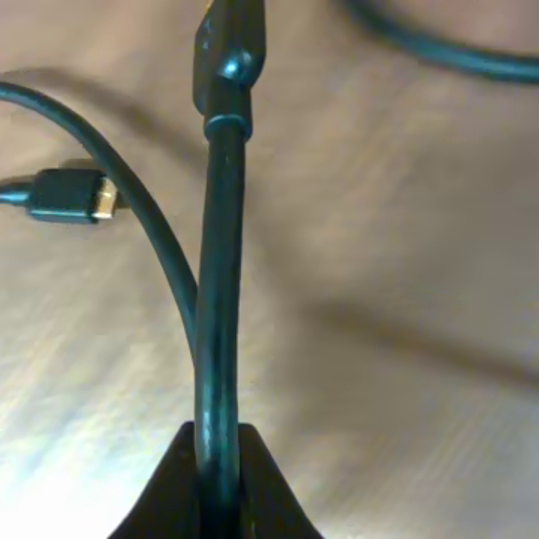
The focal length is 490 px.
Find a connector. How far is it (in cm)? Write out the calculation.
Pixel: (74, 196)
Edge pixels: (71, 168), (71, 222)
Size in pixels = 222 - 168 = 54 px
Real size ≈ 1.7 cm
Depth = focal length × real size / size in pixels = 490 × 1.7 / 54 = 15.4 cm
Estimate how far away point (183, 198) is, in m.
0.139
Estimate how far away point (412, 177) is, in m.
0.120
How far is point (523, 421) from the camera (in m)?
0.104
